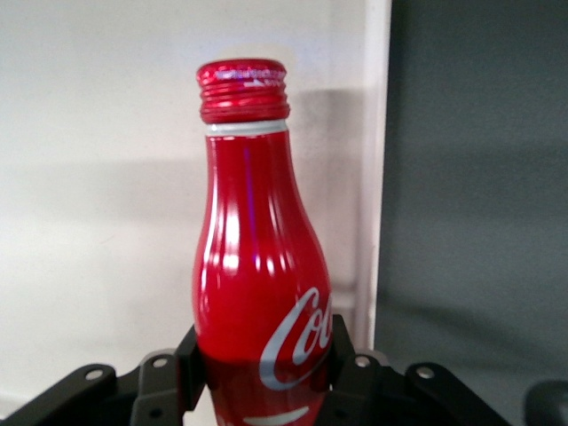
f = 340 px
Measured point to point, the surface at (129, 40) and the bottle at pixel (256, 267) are 0.135 m apart.
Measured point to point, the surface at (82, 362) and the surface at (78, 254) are 0.074 m apart.
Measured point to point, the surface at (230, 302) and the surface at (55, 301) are 0.164 m apart.
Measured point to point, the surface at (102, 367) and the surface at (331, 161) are 0.118 m apart.
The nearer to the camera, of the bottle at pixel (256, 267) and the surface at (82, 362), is the bottle at pixel (256, 267).
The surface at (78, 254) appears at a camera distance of 0.197 m.
